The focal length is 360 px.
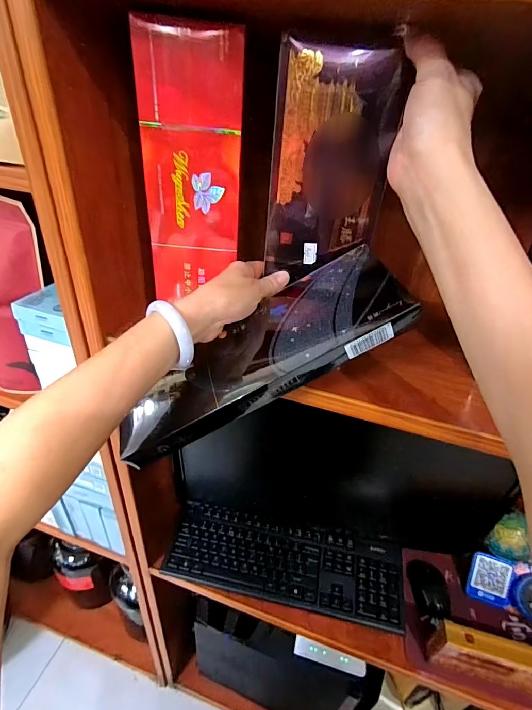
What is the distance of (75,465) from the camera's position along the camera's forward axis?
25.4 centimetres

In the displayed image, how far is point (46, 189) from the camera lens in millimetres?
318

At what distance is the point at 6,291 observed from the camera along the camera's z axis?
0.458 metres

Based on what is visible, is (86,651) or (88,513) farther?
(86,651)

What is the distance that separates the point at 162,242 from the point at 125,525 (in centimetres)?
48.8

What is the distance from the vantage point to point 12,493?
0.711 feet

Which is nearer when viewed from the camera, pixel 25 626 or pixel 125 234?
pixel 125 234

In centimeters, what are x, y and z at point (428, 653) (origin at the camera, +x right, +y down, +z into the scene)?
(26.7, 49.0, 58.9)

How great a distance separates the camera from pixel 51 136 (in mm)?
291

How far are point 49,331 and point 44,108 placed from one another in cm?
23.2

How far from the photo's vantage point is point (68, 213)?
32.3 cm

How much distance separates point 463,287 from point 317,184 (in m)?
0.162

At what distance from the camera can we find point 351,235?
34.1 centimetres

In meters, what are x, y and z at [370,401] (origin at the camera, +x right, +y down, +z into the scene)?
(0.105, 0.047, 0.360)

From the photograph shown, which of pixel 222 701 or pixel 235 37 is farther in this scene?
pixel 222 701

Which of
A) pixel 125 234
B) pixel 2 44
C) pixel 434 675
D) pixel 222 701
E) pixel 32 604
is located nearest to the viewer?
pixel 2 44

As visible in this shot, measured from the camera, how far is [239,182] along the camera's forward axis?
0.338 meters

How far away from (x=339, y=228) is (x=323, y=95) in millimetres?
105

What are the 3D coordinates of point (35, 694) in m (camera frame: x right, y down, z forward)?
(-0.620, 0.913, 0.965)

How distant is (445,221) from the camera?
0.237 m

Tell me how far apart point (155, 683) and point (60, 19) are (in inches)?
56.83

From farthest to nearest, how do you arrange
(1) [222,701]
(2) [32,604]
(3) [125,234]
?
(2) [32,604], (1) [222,701], (3) [125,234]

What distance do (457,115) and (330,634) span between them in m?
0.732
